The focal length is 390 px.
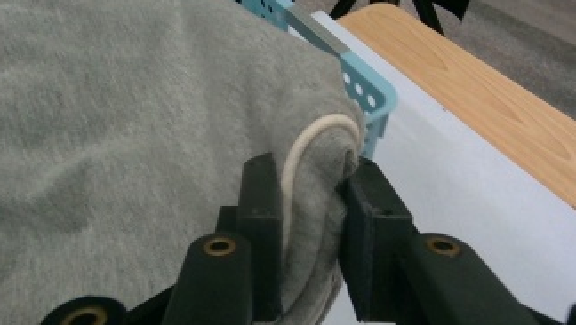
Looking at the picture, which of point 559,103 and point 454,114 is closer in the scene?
point 454,114

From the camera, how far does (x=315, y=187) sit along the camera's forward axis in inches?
3.56

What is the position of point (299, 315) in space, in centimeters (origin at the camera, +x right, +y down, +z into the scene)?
(0.3, 3.6, 9.1)

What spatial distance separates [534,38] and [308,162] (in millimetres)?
1677

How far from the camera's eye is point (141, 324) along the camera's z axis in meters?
0.061

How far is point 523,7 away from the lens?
5.057 ft

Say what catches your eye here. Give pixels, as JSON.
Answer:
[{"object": "white cord", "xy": [299, 142]}]

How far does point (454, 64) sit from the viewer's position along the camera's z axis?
0.427m

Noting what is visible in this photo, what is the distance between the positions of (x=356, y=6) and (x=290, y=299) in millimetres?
1683

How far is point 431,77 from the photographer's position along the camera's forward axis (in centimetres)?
41.8

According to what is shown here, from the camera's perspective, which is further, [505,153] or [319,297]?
[505,153]

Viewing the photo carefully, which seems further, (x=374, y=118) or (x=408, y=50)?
(x=408, y=50)

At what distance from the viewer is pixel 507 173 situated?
31.6 cm

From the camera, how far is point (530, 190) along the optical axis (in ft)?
0.999

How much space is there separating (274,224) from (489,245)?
25.6cm

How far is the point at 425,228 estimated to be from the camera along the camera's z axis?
0.956ft

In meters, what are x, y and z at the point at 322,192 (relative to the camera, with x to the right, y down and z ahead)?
(0.008, 0.007, 0.090)

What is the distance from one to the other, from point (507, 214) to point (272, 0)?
0.858ft
